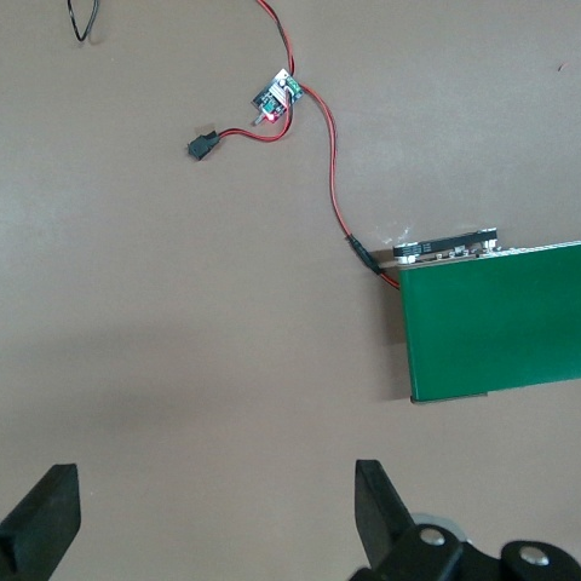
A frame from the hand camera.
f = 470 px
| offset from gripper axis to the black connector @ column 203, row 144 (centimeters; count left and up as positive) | 4.3, 20.3 |
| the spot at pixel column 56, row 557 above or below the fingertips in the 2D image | below |
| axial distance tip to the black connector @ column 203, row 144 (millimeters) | 395 |
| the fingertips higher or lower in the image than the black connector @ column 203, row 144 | lower |
